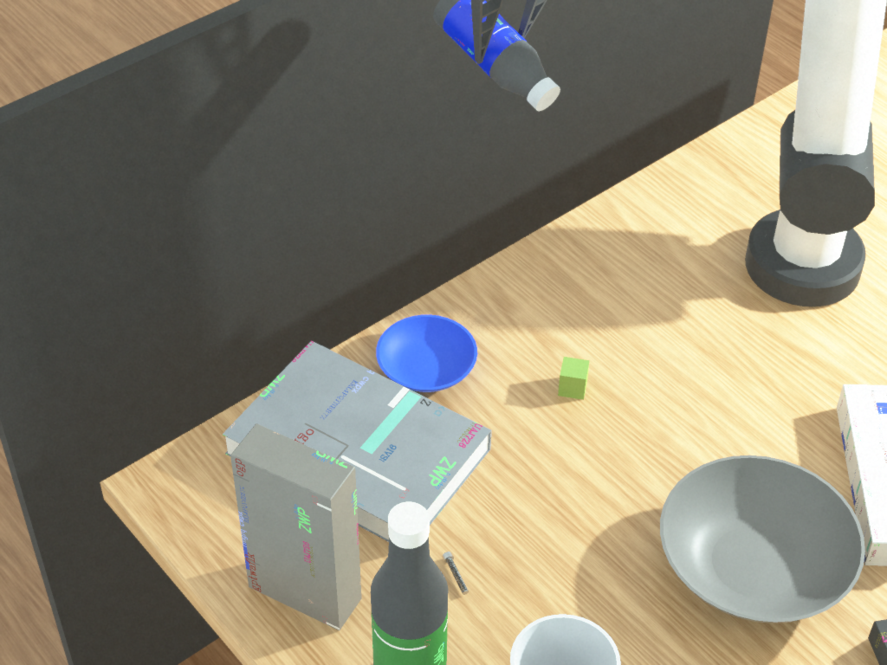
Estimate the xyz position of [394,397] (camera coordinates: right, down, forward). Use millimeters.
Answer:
(-46, 62, 1531)

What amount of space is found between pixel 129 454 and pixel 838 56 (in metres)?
0.895

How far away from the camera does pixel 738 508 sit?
4.827ft

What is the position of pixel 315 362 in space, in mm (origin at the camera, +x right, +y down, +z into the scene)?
(-123, 29, 1560)

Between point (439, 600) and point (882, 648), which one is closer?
point (439, 600)

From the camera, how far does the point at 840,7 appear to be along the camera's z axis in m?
1.417

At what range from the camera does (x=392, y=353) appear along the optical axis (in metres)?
1.597

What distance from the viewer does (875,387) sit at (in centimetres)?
153.7

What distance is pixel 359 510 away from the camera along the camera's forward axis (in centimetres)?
145.1

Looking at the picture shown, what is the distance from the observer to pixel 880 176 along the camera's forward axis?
1.794m

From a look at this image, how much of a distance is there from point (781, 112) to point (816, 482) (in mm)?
569

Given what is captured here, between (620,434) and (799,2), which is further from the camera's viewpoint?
(799,2)

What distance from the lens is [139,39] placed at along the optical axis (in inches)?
122.37

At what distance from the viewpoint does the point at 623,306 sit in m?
1.656

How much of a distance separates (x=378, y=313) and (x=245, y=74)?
1.550 ft

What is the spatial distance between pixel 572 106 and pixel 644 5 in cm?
14.9
